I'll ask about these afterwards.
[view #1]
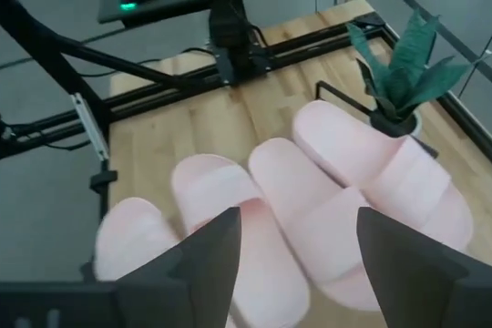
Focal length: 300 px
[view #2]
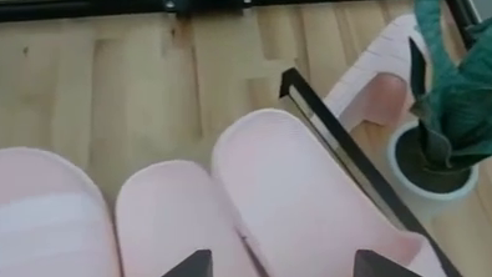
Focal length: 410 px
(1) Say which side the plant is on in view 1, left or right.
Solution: right
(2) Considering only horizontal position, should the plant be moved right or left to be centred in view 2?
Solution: left
